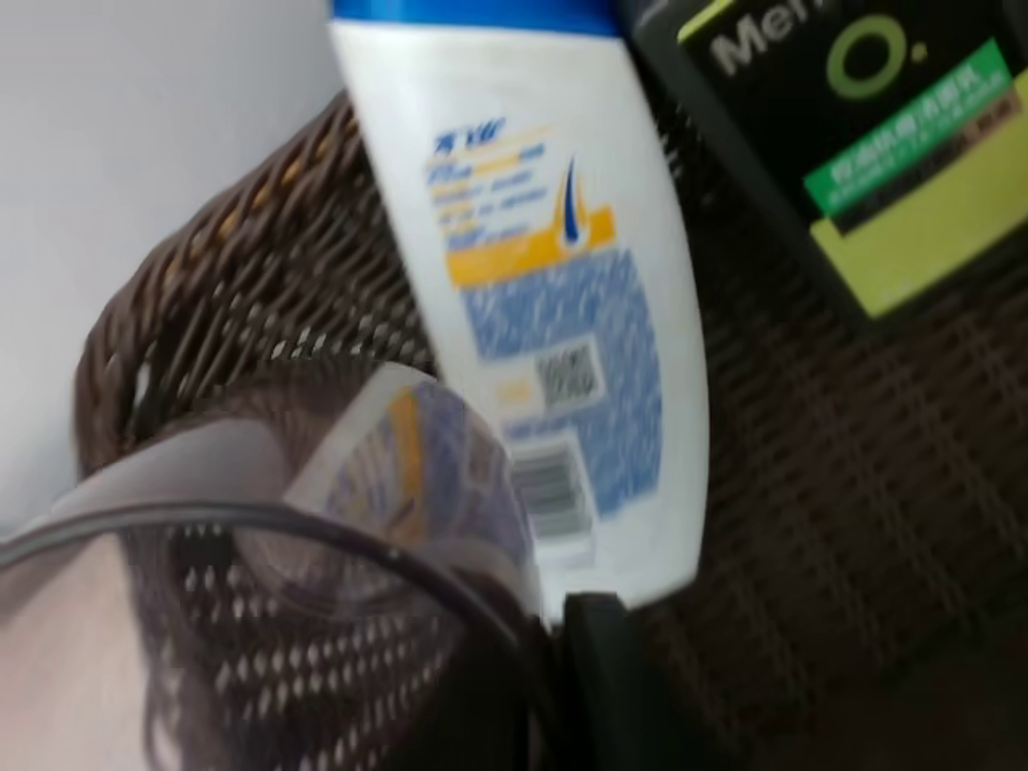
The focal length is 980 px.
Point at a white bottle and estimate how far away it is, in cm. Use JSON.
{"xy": [505, 113], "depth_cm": 18.9}
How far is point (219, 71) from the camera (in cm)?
32.5
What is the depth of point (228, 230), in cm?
23.6
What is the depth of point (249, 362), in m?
0.261
